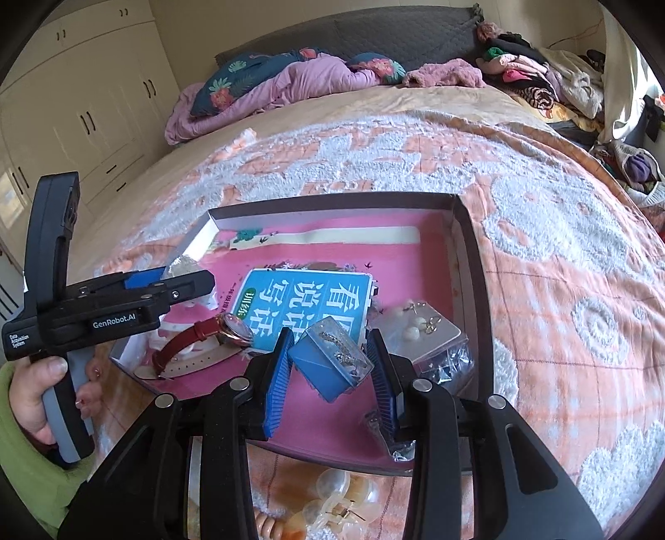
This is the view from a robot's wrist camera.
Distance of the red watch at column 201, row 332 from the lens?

15.9 cm

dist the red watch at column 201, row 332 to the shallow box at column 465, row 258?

20.6 cm

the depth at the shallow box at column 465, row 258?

18.3 cm

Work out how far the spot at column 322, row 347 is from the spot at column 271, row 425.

5.0 cm

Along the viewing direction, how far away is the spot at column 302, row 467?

12.7 cm

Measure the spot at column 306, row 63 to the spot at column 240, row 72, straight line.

37.8 cm

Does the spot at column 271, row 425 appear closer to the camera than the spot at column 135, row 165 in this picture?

Yes

